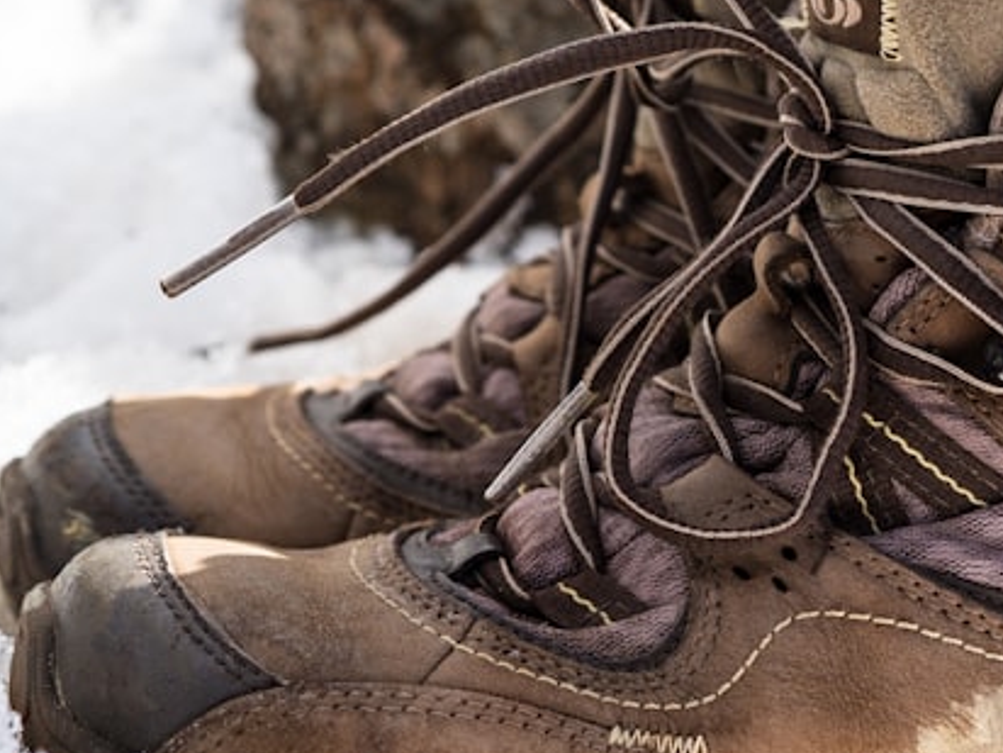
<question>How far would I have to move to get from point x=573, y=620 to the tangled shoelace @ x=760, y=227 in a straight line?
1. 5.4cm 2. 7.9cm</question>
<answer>2</answer>
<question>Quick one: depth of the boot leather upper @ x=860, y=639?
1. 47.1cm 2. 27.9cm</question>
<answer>1</answer>
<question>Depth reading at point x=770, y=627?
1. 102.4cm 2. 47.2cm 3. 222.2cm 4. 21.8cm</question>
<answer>2</answer>
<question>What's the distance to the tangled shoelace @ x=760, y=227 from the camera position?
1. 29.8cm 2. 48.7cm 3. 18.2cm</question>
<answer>2</answer>
